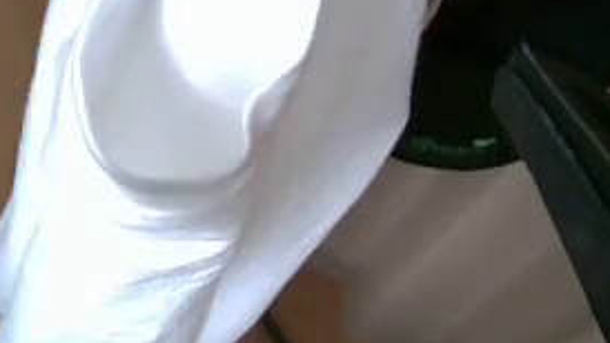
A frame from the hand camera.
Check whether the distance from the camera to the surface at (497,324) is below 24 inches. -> no
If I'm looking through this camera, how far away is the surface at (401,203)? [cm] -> 124 centimetres or so.
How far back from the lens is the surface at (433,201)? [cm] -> Its depth is about 115 centimetres.
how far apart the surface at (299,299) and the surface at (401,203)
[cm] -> roughly 31 centimetres
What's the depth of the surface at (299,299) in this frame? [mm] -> About 1416 millimetres from the camera.
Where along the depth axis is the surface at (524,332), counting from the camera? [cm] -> Depth: 110 centimetres.
